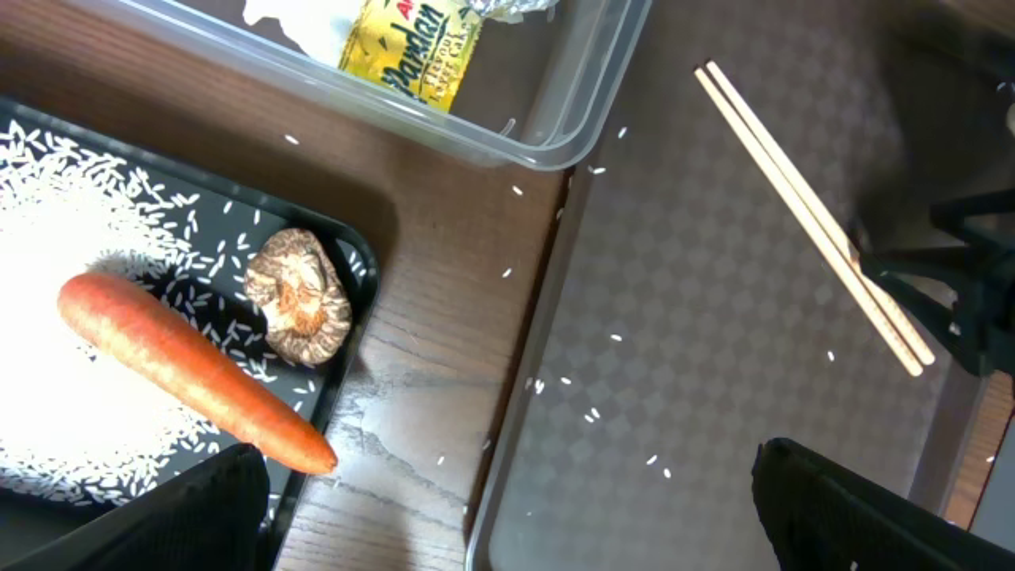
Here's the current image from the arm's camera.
To slip past the carrot without contact, should the gripper travel along the right or left part of the frame?
right
If the photo were mistakenly rotated 180 degrees and then flipped top-to-bottom, which side of centre would the carrot be on, left or right?
right
